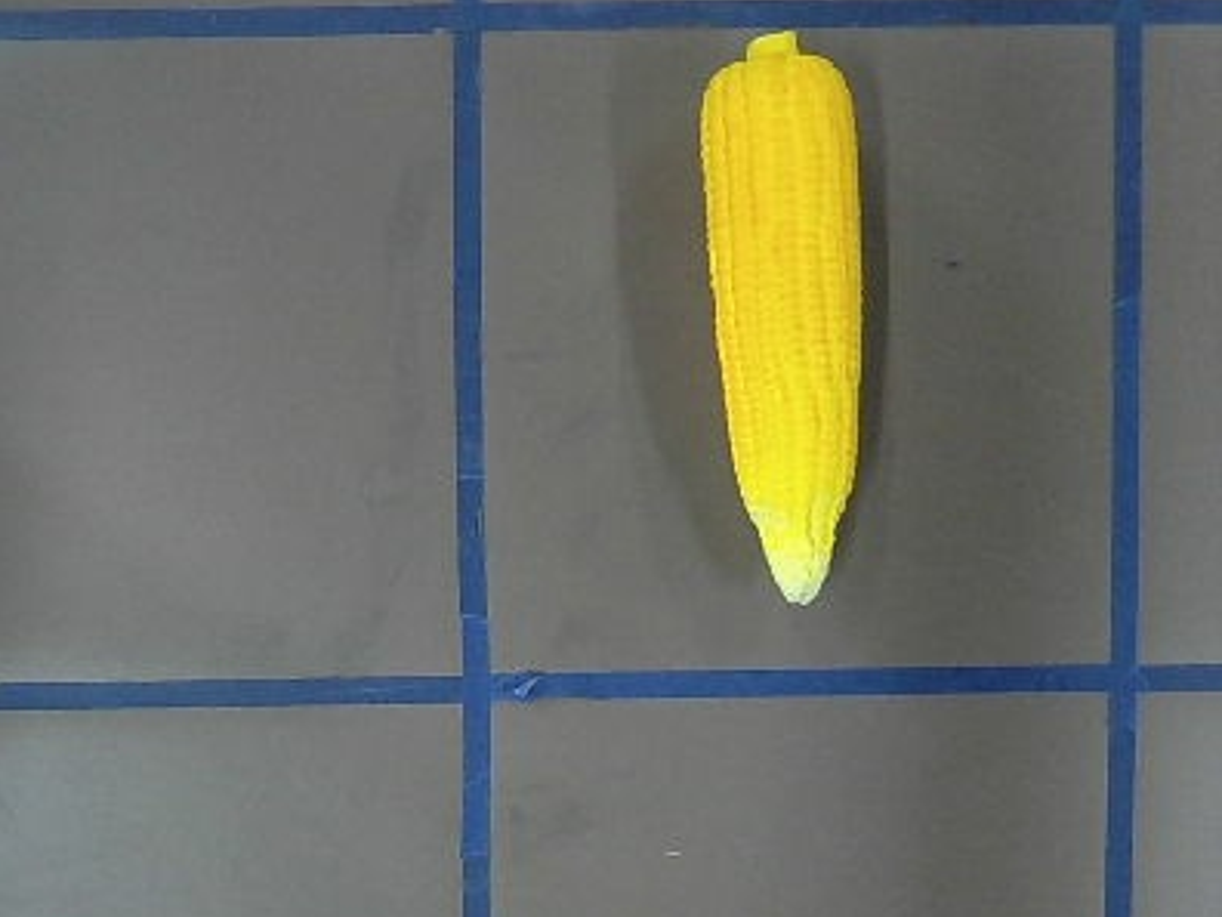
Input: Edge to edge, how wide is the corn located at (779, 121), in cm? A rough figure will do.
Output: It's about 5 centimetres across.
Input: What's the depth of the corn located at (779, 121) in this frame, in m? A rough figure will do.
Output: It's 0.47 metres away.
